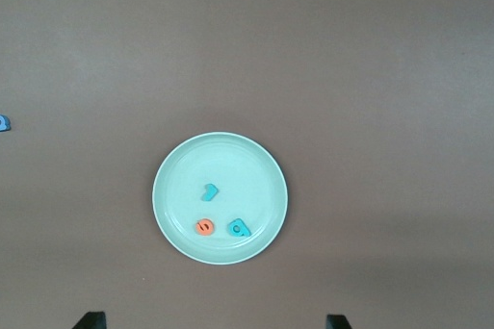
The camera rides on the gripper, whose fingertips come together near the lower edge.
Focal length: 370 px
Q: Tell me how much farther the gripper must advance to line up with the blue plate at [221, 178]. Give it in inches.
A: 16.0
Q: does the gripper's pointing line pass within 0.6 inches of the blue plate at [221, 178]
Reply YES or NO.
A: NO
